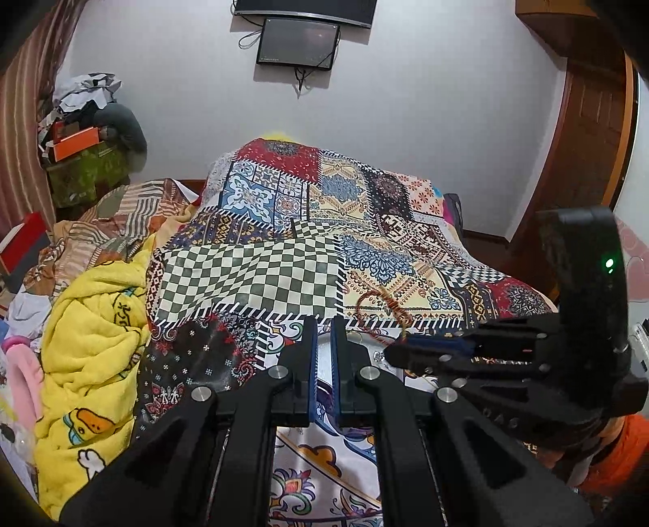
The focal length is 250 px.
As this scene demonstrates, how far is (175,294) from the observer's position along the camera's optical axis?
279 mm

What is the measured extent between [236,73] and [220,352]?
143.1cm

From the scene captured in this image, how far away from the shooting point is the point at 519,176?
1.546m

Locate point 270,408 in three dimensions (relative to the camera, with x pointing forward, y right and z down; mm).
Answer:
(66, -17, 45)

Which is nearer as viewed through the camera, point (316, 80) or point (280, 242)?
point (280, 242)

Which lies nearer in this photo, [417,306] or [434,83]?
[417,306]

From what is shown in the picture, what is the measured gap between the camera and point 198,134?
1.206m

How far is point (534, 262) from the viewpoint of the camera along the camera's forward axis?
150.6cm

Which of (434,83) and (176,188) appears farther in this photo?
(434,83)

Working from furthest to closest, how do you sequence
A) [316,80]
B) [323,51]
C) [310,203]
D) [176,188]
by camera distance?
[316,80] → [323,51] → [176,188] → [310,203]

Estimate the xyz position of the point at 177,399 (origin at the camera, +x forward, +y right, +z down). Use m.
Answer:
(0.204, -0.160, 0.149)

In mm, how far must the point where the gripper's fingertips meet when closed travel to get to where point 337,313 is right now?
155

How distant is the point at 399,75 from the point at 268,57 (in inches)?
29.17

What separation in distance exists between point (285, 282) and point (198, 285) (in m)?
0.125

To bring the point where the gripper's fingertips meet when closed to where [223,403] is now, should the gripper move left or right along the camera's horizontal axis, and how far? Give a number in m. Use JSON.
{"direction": "left", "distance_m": 0.031}

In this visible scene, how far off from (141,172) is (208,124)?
1.938ft

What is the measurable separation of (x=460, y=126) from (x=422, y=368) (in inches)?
68.29

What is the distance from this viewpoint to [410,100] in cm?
120.6

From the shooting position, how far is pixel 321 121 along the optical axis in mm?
1271

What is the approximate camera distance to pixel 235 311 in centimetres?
24.1

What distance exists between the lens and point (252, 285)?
26.4 cm

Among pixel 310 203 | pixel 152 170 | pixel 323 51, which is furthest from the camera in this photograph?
pixel 152 170

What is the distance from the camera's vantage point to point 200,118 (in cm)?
114.3

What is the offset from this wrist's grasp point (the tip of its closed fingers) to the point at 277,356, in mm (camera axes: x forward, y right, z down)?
(93, -46, 56)

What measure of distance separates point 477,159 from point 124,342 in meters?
2.038

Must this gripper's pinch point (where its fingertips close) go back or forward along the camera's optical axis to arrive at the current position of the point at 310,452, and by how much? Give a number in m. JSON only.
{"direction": "forward", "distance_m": 0.029}

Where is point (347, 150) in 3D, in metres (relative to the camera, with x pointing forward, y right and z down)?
(1.401, 0.131, -0.672)
